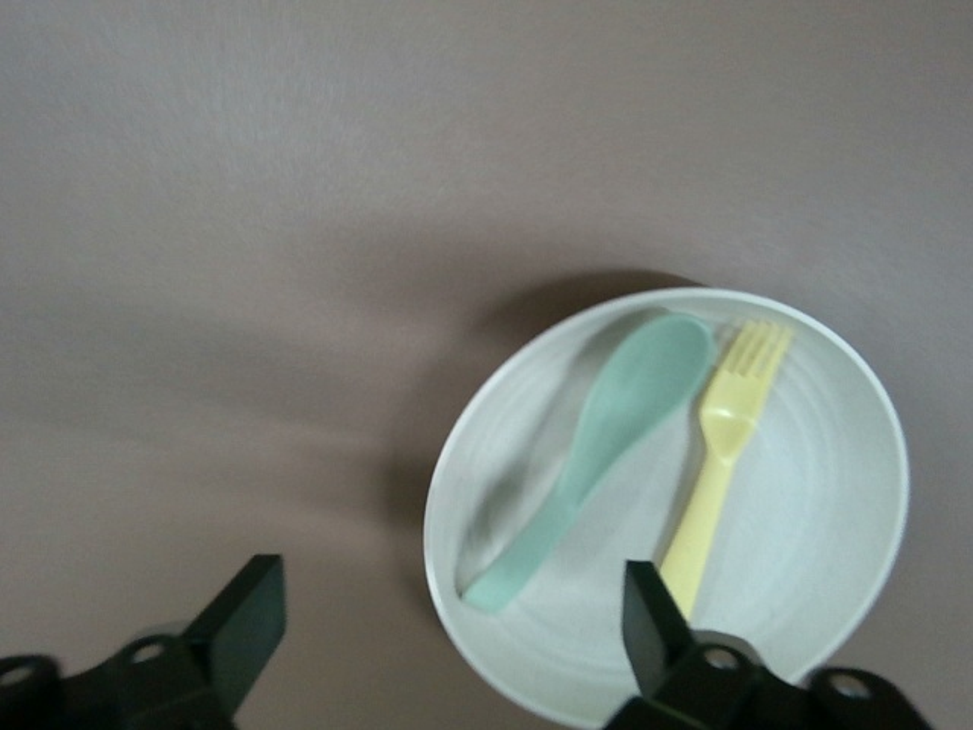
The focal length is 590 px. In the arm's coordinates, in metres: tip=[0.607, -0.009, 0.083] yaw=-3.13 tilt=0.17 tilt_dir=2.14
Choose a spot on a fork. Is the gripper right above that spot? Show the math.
Fork: at (738, 388)
Where the gripper would land: (448, 486)
Error right in the image ≈ 0.122 m
Error up in the image ≈ 0.033 m
Image right, in the arm's axes = (cos(yaw), sin(yaw)) = (cos(-3.13), sin(-3.13)) = (-1.000, -0.012)
Image up, in the arm's axes = (-sin(yaw), cos(yaw)) = (0.012, -1.000)
Move = error right × image right + error up × image up = 0.122 × (-1.000, -0.012) + 0.033 × (0.012, -1.000) = (-0.122, -0.034) m
Target = tip + move = (0.607, -0.009) + (-0.122, -0.034) = (0.485, -0.043) m
Length of the move = √((-0.122)² + (-0.034)²) = 0.127 m
Lined up (within 0.02 m)? 0.127 ≥ 0.02, so no
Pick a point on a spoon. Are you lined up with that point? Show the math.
Spoon: at (660, 364)
Where the gripper would land: (448, 486)
Error right in the image ≈ 0.086 m
Error up in the image ≈ 0.046 m
Image right, in the arm's axes = (cos(yaw), sin(yaw)) = (cos(-3.13), sin(-3.13)) = (-1.000, -0.012)
Image up, in the arm's axes = (-sin(yaw), cos(yaw)) = (0.012, -1.000)
Move = error right × image right + error up × image up = 0.086 × (-1.000, -0.012) + 0.046 × (0.012, -1.000) = (-0.085, -0.047) m
Target = tip + move = (0.607, -0.009) + (-0.085, -0.047) = (0.522, -0.056) m
Length of the move = √((-0.085)² + (-0.047)²) = 0.097 m
Lined up (within 0.02 m)? 0.097 ≥ 0.02, so no
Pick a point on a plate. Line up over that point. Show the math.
Plate: at (809, 536)
Where the gripper would land: (448, 486)
Error right in the image ≈ 0.168 m
Error up in the image ≈ -0.044 m
Image right, in the arm's axes = (cos(yaw), sin(yaw)) = (cos(-3.13), sin(-3.13)) = (-1.000, -0.012)
Image up, in the arm's axes = (-sin(yaw), cos(yaw)) = (0.012, -1.000)
Move = error right × image right + error up × image up = 0.168 × (-1.000, -0.012) + (-0.044) × (0.012, -1.000) = (-0.169, 0.042) m
Target = tip + move = (0.607, -0.009) + (-0.169, 0.042) = (0.438, 0.033) m
Length of the move = √((-0.169)² + 0.042²) = 0.174 m
Already lined up (within 0.02 m)? 0.174 ≥ 0.02, so no
